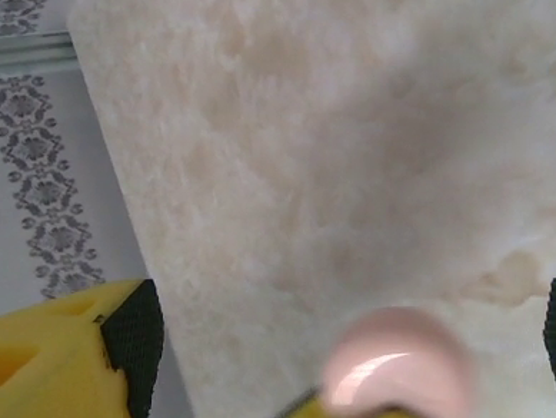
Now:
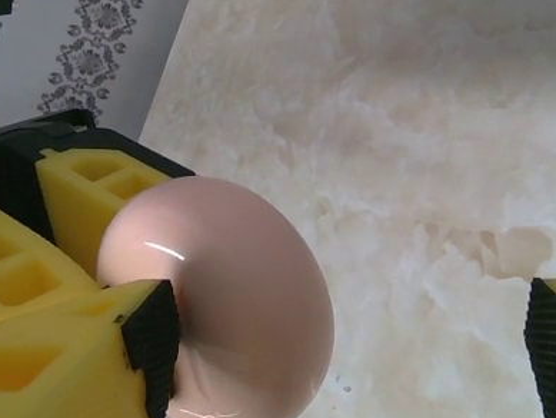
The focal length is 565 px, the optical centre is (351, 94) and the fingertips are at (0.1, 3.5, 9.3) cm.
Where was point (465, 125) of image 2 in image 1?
[409, 200]
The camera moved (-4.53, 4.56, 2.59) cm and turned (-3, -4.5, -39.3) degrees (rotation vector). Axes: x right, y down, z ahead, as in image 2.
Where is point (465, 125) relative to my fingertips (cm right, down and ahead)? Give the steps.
Same point in image 1: (409, 200)
Lens distortion: small
Without the rotation = (409, 200) rotated by (3, 4.5, 39.3) degrees = (379, 200)
Shift in x = 379 - 465 = -86 px
Pixels from centre = 379 - 351 = 28 px
Depth = (focal length * move right - pixels from centre * move ahead) / shift = (565 * (-4.53) - 28 * 2.59) / (-86) = (-2559.45 - 72.52) / (-86) = -2631.97 / (-86) = 30.6 cm
Right of the camera = (x - centre x) * depth / focal length = (465 - 351) * 30.6 / 565 = 6.2 cm
Down from the camera = (y - centre y) * depth / focal length = (125 - 94) * 30.6 / 565 = 1.7 cm
From the fingertips = (right, down, depth) - fingertips = (6.2, 1.7, 30.6) - (0.1, 3.5, 9.3) = (6.1, -1.8, 21.3) cm
Between the fingers? no
